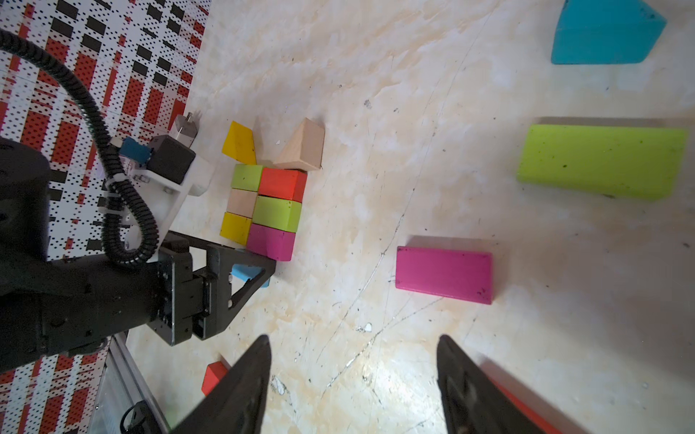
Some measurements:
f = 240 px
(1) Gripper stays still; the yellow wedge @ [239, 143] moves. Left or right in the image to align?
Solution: right
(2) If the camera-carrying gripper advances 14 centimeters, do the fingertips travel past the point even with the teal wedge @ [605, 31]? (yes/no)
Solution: yes
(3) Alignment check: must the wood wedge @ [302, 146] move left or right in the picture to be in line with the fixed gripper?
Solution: right
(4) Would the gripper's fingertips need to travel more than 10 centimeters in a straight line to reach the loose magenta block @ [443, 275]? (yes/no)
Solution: no
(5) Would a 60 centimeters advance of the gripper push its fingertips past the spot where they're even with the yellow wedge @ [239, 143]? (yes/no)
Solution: yes
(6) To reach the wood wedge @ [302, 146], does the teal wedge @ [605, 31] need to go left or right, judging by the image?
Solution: left
